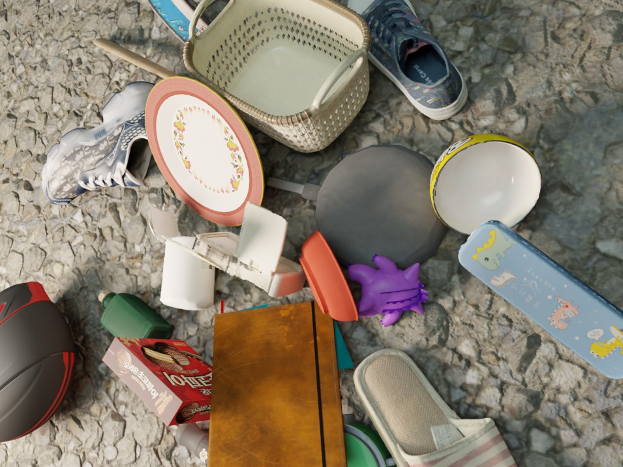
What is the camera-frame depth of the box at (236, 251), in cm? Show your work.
Edges: (151, 209), (303, 285)
Physical size across the view ≈ 22.1 cm
Size in pixels = √((303 − 151)² + (285 − 209)²) = 170 px
Focal length ≈ 600 px
Distance from the camera = focal length × physical size / size in pixels = 600 × 22.1 / 170 = 78.0 cm
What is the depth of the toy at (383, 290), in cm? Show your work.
Edges: (347, 273), (418, 273)
Physical size across the view ≈ 8.6 cm
Size in pixels = 418 − 347 = 71 px
Distance from the camera = focal length × physical size / size in pixels = 600 × 8.6 / 71 = 72.7 cm
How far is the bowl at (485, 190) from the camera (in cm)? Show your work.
Edges: (429, 184), (541, 184)
Physical size across the view ≈ 12.8 cm
Size in pixels = 541 − 429 = 112 px
Distance from the camera = focal length × physical size / size in pixels = 600 × 12.8 / 112 = 68.6 cm
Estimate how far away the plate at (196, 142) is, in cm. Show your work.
Edges: (153, 86), (242, 220)
Physical size across the view ≈ 22.7 cm
Size in pixels = √((242 − 153)² + (220 − 86)²) = 161 px
Distance from the camera = focal length × physical size / size in pixels = 600 × 22.7 / 161 = 84.6 cm
